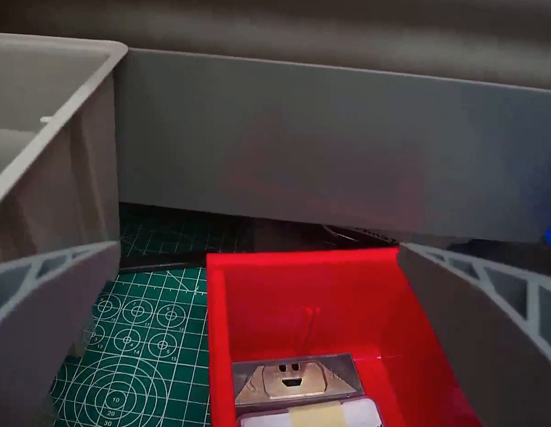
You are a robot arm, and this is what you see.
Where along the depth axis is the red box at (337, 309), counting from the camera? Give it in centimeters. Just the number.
22.5
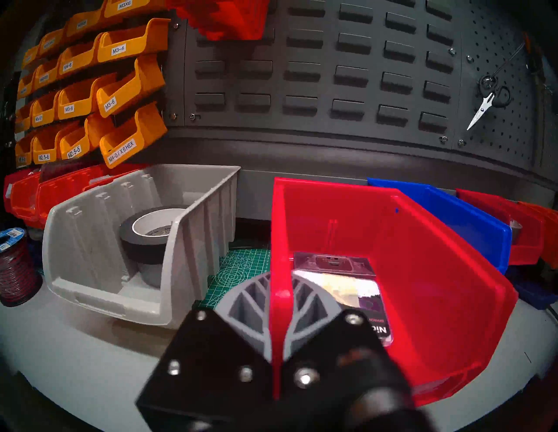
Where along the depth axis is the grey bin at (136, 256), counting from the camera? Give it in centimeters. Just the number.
21.5
